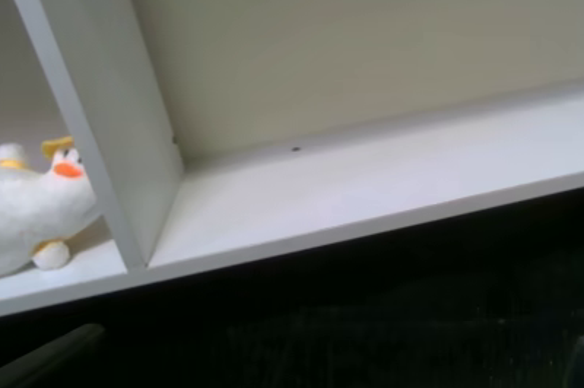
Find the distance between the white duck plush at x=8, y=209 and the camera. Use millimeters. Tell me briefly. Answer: That's 309 mm.
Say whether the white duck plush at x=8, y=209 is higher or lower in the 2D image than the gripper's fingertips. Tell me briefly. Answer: In the 2D image, the white duck plush at x=8, y=209 appears higher than the gripper's fingertips.
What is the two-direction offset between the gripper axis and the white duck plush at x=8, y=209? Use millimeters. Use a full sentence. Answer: It's 220 mm to the left and 83 mm down in the gripper's frame.
